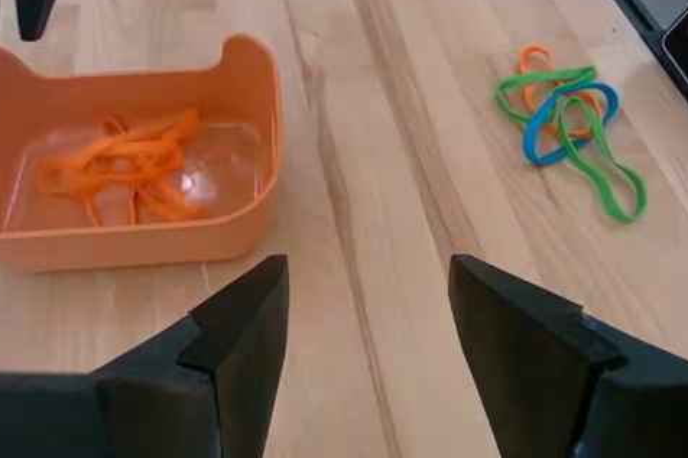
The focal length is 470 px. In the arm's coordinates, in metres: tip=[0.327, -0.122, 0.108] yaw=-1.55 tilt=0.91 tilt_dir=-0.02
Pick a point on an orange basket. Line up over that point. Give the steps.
Orange basket: at (26, 116)
Spot straight below the gripper: (341, 383)
Gap right in the picture: about -0.164 m
Gap up in the picture: about 0.126 m
Picture right, in the arm's axes = (cos(yaw), sin(yaw)) = (cos(-1.55), sin(-1.55)) = (0.021, -1.000)
Picture up, in the arm's axes = (-sin(yaw), cos(yaw)) = (1.000, 0.021)
Move = gap right * picture right + gap up * picture up = -0.164 * (0.021, -1.000) + 0.126 * (1.000, 0.021) = (0.123, 0.167) m
New position = tip + move = (0.327, -0.122) + (0.123, 0.167) = (0.450, 0.045) m
Distance to move = sqrt(0.123^2 + 0.167^2) = 0.207 m
Lined up before the move (within 0.02 m)? 0.207 >= 0.02, so no
